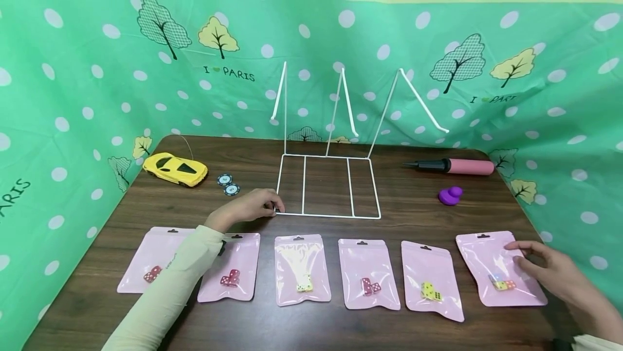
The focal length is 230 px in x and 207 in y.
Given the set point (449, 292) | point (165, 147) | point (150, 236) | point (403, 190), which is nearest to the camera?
point (449, 292)

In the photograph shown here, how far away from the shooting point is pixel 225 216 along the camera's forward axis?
1.377 ft

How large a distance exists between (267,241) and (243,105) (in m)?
0.379

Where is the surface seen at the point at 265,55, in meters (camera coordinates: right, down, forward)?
(-0.077, -0.275, 0.467)

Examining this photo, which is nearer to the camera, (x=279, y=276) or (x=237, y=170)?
(x=279, y=276)

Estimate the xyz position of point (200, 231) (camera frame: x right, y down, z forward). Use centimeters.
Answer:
(-18.5, 11.0, 40.7)

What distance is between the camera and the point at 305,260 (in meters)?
0.464

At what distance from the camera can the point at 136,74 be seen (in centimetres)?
52.7

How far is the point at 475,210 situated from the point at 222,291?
0.613 m

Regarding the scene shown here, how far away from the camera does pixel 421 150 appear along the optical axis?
691 millimetres

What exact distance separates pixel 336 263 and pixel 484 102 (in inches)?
20.45

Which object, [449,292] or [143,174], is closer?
[449,292]

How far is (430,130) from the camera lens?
59.4 centimetres

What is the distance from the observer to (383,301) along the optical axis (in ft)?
1.370

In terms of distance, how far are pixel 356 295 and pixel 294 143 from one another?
0.474 metres

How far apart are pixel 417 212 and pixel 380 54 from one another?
15.70 inches

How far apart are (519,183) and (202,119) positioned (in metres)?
0.876

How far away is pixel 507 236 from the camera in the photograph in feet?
1.563

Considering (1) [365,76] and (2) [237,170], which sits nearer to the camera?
(1) [365,76]

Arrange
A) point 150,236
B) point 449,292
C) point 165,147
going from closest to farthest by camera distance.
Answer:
point 449,292
point 150,236
point 165,147

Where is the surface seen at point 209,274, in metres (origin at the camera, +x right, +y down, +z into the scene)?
(-0.187, 0.215, 0.450)

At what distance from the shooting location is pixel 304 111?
1.932ft

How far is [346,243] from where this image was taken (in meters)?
0.499
